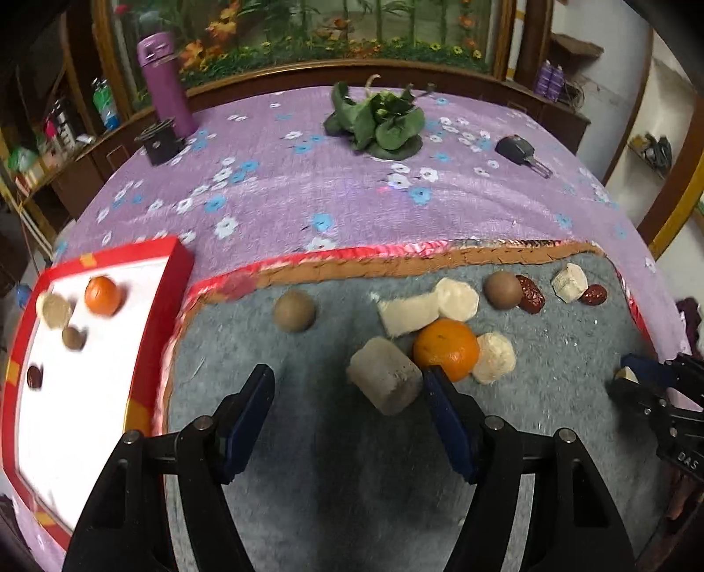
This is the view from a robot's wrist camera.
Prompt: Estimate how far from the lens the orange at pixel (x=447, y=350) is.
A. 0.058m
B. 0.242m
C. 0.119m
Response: C

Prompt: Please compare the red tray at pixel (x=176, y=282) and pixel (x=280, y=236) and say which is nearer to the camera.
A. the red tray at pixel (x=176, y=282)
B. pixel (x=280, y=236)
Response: A

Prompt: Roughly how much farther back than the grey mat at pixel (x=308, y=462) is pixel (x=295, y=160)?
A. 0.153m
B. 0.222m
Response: A

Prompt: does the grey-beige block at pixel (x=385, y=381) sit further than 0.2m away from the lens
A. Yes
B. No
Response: B

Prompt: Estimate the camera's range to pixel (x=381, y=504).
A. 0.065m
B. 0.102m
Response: B

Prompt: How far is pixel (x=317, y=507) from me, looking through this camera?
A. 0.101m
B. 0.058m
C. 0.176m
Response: A

